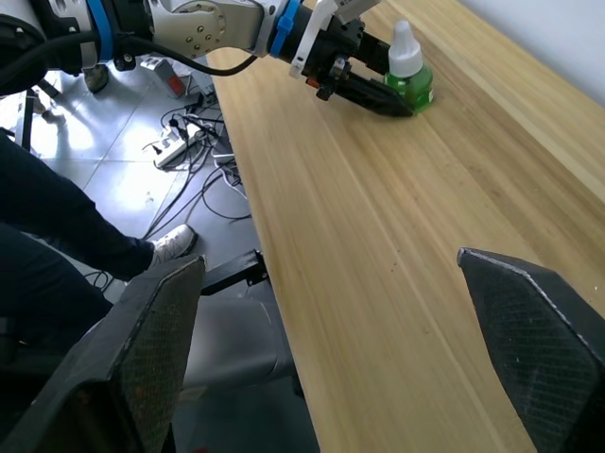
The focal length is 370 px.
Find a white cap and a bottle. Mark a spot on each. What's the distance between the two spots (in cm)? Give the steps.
White cap: at (404, 52), depth ≈ 30.9 cm
Bottle: at (408, 75), depth ≈ 31.8 cm
Offset across the image ≈ 1.7 cm
Depth offset = 31.8 - 30.9 = 0.9 cm
Distance = √(offset across the image² + depth offset²) = √(1.7² + 0.9²) = 1.9 cm
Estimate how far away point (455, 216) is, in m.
0.274
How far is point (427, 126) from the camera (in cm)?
32.5
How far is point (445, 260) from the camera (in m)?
0.259
